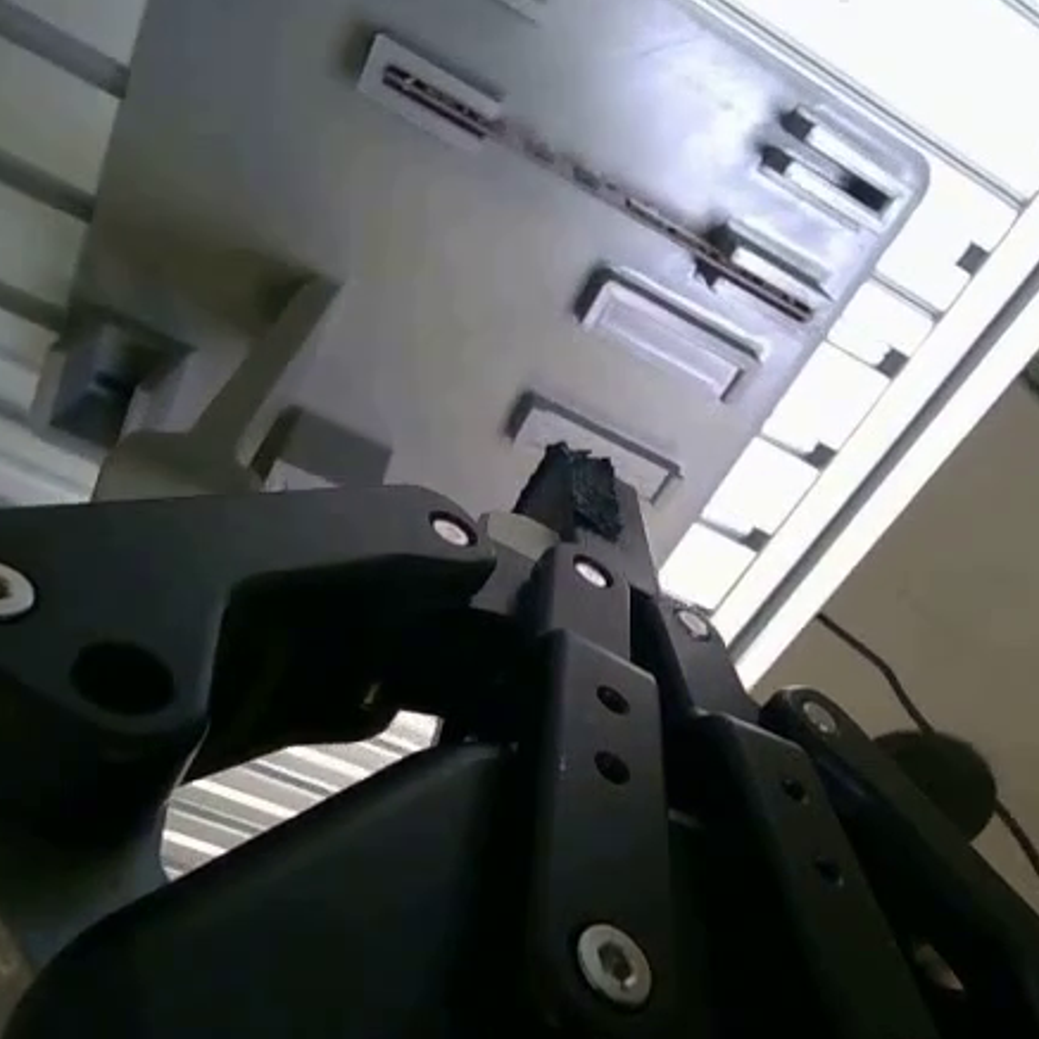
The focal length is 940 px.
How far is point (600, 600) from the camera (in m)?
0.116
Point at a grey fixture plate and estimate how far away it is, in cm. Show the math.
Position in the image: (255, 172)
Edges: (140, 38), (795, 369)
Apparent size = √((795 − 140)² + (369 − 38)²) = 734 px
True size ≈ 21.5 cm
Depth = focal length × true size ÷ apparent size = 940 × 21.5 ÷ 734 = 27.5 cm
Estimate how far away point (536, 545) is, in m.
0.133
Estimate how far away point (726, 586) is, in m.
0.362
